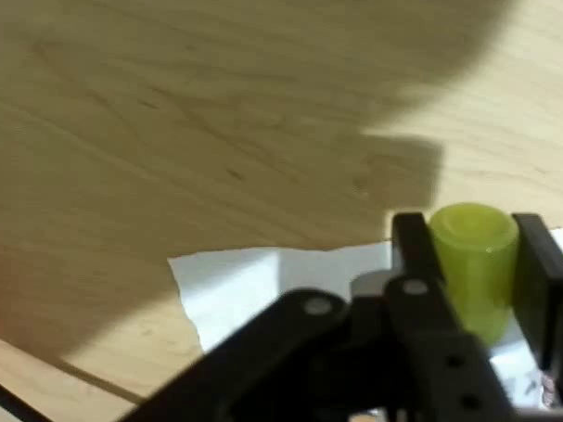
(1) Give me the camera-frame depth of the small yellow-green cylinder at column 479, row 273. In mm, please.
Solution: 153 millimeters
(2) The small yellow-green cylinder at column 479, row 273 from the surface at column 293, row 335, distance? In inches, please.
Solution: 2.4 inches
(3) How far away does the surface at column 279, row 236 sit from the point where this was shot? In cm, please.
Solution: 28.1 centimeters
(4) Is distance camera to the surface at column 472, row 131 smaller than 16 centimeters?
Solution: no
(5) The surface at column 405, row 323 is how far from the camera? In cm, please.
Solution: 11.5 centimeters
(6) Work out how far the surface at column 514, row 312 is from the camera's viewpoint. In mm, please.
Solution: 161 millimeters
